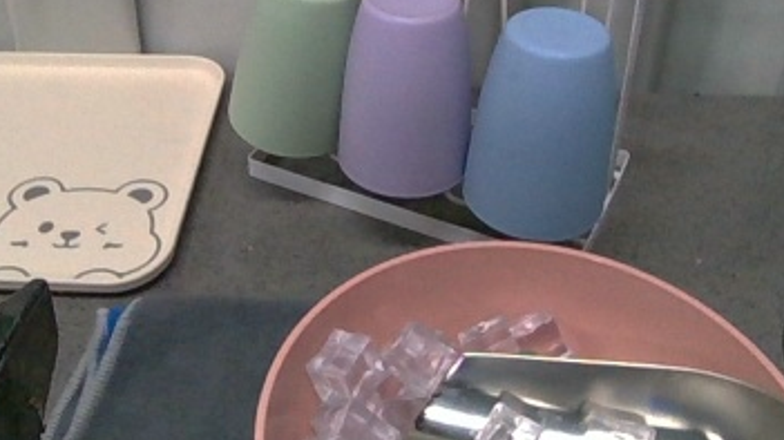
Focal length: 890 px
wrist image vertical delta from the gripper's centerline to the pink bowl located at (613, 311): Down 20.1 cm.
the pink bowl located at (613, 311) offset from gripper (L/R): Right 11.4 cm.
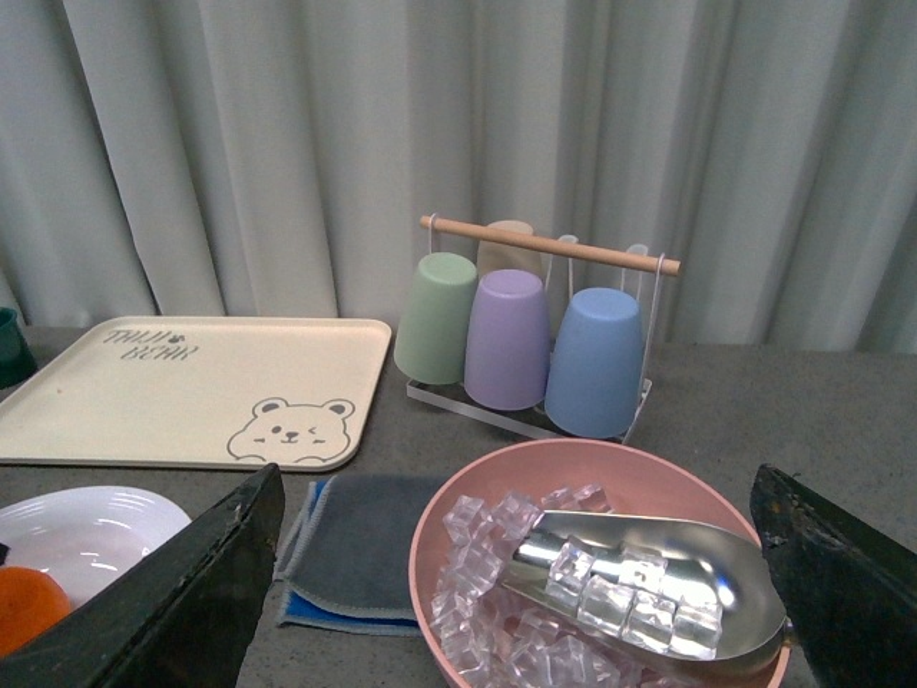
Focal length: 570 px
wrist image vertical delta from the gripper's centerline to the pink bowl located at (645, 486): Down 20.1 cm.
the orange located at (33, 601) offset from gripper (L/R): Left 26.9 cm.
